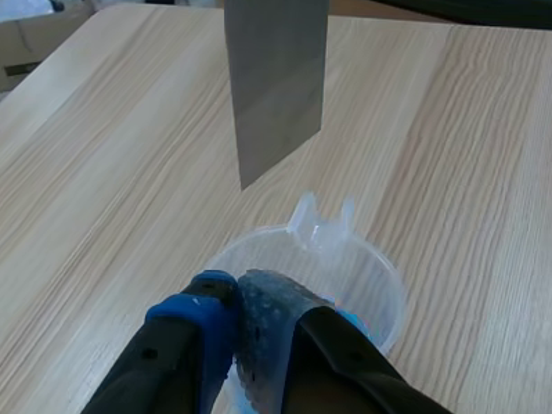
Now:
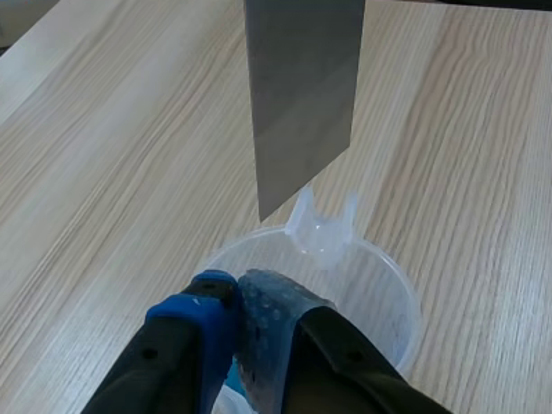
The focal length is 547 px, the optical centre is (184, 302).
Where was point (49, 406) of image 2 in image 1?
[72, 389]
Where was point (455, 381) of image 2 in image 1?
[446, 373]
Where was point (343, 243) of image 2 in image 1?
[339, 239]
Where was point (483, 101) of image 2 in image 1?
[482, 114]
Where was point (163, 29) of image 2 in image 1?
[182, 47]
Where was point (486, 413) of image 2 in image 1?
[474, 399]
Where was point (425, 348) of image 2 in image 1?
[419, 340]
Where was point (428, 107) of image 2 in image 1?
[430, 120]
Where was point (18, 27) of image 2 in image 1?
[44, 43]
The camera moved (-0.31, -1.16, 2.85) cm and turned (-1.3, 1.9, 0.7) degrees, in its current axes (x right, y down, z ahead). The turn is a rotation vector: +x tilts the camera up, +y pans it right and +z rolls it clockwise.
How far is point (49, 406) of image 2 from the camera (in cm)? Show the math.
In image 1: (72, 389)
Lens distortion: small
Corrected for the turn = (72, 389) rotated by (1.3, -1.9, -0.7) degrees = (54, 378)
Shift in y = 378 - 406 = -28 px
Pixels from centre = 378 - 302 = 76 px
Depth = (focal length * move down - pixels from centre * move ahead) / shift = (547 * (-1.16) - 76 * 2.85) / (-28) = (-634.52 - 216.6) / (-28) = -851.12 / (-28) = 30.4 cm
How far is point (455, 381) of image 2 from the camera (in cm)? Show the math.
In image 1: (446, 373)
Lens distortion: small
Corrected for the turn = (446, 373) rotated by (1.3, -1.9, -0.7) degrees = (424, 356)
Shift in x = 424 - 455 = -31 px
Pixels from centre = 424 - 184 = 240 px
Depth = (focal length * move right - pixels from centre * move ahead) / shift = (547 * (-0.31) - 240 * 2.85) / (-31) = (-169.57 - 684) / (-31) = -853.57 / (-31) = 27.5 cm
